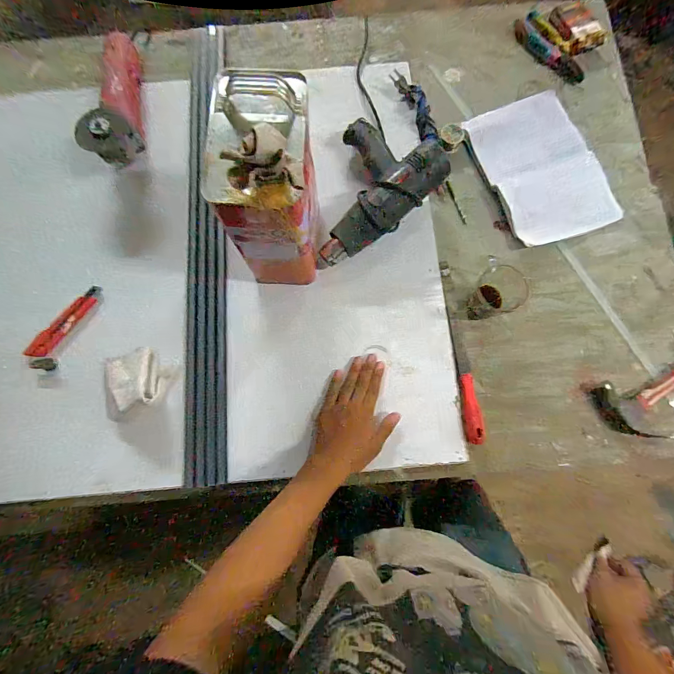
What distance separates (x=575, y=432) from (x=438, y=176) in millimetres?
473

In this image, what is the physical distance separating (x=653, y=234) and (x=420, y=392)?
51.2cm

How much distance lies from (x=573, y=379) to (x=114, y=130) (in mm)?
865

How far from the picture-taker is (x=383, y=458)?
20.45 inches

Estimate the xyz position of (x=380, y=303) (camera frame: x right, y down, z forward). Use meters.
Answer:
(0.071, -0.055, 0.576)

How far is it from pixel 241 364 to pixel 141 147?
0.434m

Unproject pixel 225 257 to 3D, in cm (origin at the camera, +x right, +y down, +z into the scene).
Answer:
(-19.1, -13.6, 59.5)

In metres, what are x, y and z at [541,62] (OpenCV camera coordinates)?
(0.409, -0.550, 0.696)

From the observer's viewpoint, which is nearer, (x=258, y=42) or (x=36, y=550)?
(x=36, y=550)

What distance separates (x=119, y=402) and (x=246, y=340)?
206mm

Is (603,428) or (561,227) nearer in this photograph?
(603,428)

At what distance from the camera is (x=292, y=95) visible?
387 mm

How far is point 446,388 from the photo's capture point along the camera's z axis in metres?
0.556

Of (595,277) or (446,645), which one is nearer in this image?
(446,645)

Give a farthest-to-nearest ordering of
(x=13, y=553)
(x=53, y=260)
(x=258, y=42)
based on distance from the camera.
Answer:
1. (x=53, y=260)
2. (x=258, y=42)
3. (x=13, y=553)

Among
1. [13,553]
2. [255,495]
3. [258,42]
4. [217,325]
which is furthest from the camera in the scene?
[258,42]

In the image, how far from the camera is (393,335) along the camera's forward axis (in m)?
0.572

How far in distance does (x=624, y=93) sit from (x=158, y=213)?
93.0 centimetres

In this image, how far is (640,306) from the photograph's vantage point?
595mm

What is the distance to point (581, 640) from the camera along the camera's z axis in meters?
0.436

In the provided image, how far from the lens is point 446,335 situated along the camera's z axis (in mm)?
567

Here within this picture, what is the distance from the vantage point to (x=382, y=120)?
658mm

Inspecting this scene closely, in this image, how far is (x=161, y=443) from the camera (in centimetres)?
54.2
